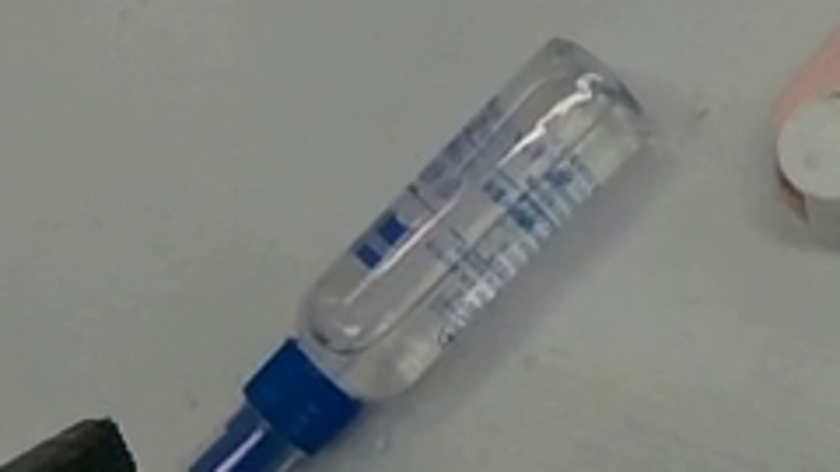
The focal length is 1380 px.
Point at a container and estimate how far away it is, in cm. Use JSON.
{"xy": [558, 134], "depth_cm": 30.9}
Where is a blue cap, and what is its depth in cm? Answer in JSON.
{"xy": [292, 414], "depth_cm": 29.7}
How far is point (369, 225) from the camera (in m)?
0.335
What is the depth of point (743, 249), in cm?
31.0
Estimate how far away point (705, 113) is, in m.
0.323
